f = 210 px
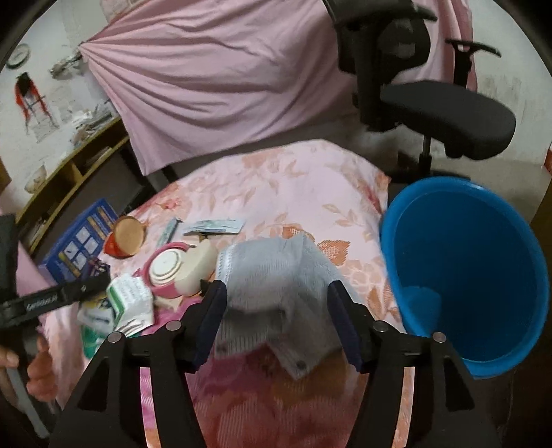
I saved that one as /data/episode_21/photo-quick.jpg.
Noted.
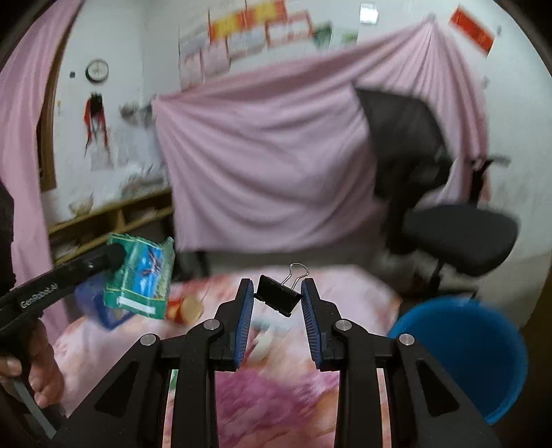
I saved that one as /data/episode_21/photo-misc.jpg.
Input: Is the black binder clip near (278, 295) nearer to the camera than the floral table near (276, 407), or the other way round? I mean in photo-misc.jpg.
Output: The black binder clip is closer to the camera.
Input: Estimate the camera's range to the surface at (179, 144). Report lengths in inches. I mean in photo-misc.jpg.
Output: Estimated at 45 inches.
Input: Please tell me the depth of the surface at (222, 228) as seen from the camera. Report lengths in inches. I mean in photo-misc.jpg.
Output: That's 49 inches.
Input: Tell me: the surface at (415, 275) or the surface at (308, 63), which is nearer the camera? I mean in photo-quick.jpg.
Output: Should be the surface at (415, 275).
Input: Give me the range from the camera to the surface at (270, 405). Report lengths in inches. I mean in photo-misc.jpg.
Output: The surface at (270, 405) sits about 6 inches away.
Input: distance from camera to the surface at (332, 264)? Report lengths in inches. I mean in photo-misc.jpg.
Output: Looks like 48 inches.
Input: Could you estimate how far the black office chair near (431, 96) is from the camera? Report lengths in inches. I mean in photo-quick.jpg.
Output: It's roughly 13 inches from the lens.
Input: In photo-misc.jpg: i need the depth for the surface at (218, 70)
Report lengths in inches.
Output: The depth is 40 inches.
